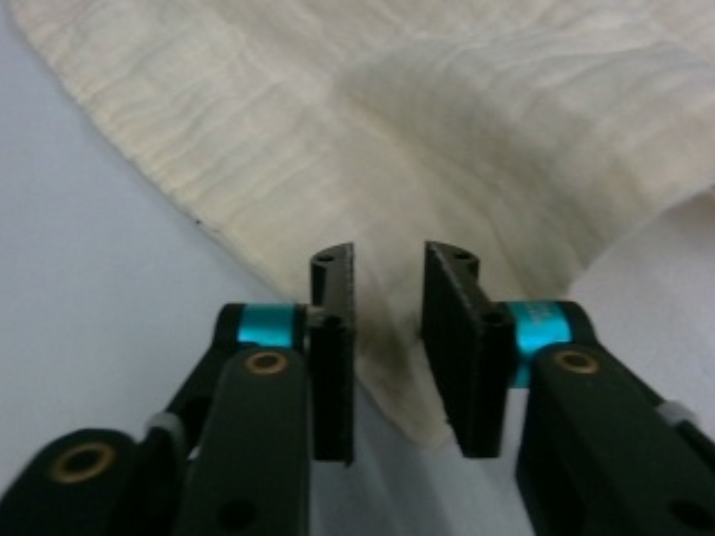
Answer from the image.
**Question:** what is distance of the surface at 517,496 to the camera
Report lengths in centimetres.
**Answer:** 9.4 centimetres

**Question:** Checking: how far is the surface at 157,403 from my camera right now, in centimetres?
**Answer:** 10.5 centimetres

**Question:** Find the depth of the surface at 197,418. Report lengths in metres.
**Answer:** 0.067 metres

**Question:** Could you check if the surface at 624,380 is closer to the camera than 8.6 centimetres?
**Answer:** yep

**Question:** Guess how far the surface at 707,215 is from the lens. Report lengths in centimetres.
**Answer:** 12.1 centimetres

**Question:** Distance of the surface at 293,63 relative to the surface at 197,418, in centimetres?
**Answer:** 12.0 centimetres

